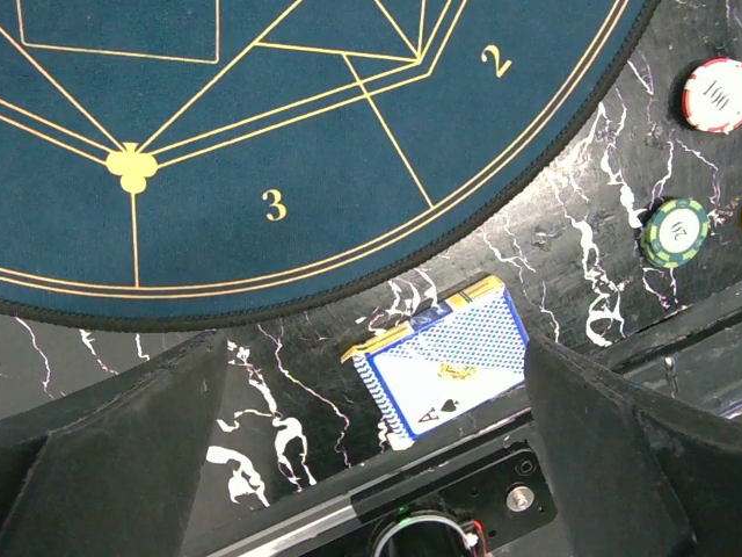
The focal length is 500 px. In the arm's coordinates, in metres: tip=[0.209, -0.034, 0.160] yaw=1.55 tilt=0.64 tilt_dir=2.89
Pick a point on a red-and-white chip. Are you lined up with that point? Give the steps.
Red-and-white chip: pixel (719, 95)
Spot straight below the gripper: (334, 252)
Offset right in the image ≈ 0.225 m
Offset up in the image ≈ 0.090 m
Image right, in the arm's axes = (cos(yaw), sin(yaw)) = (cos(1.55), sin(1.55)) = (0.021, 1.000)
Image up, in the arm's axes = (-sin(yaw), cos(yaw)) = (-1.000, 0.021)
Move = offset right * image right + offset up * image up = 0.225 * (0.021, 1.000) + 0.090 * (-1.000, 0.021) = (-0.085, 0.227) m
Target = tip + move = (0.209, -0.034) + (-0.085, 0.227) = (0.124, 0.193) m
Distance to move = sqrt((-0.085)^2 + 0.227^2) = 0.242 m
Lined up (within 0.02 m)? 0.242 >= 0.02, so no
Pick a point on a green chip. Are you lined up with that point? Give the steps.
Green chip: pixel (676, 231)
Spot straight below the gripper: (334, 252)
Offset right in the image ≈ 0.212 m
Offset up in the image ≈ 0.009 m
Image right, in the arm's axes = (cos(yaw), sin(yaw)) = (cos(1.55), sin(1.55)) = (0.021, 1.000)
Image up, in the arm's axes = (-sin(yaw), cos(yaw)) = (-1.000, 0.021)
Move = offset right * image right + offset up * image up = 0.212 * (0.021, 1.000) + 0.009 * (-1.000, 0.021) = (-0.005, 0.212) m
Target = tip + move = (0.209, -0.034) + (-0.005, 0.212) = (0.204, 0.178) m
Distance to move = sqrt((-0.005)^2 + 0.212^2) = 0.212 m
Lined up (within 0.02 m)? 0.212 >= 0.02, so no
